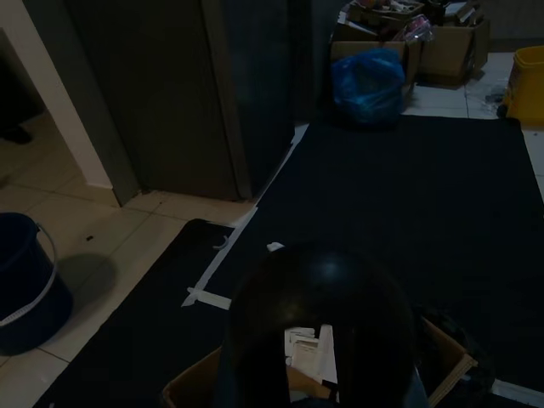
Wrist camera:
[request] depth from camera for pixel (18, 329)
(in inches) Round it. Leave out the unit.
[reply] 32
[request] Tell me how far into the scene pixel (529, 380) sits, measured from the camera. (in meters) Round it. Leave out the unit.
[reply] 0.65
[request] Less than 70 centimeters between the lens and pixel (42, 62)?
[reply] No.
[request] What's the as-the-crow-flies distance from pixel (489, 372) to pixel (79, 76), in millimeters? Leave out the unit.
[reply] 1275
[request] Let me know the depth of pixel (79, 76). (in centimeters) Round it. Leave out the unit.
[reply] 104
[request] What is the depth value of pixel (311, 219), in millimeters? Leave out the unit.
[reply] 1093
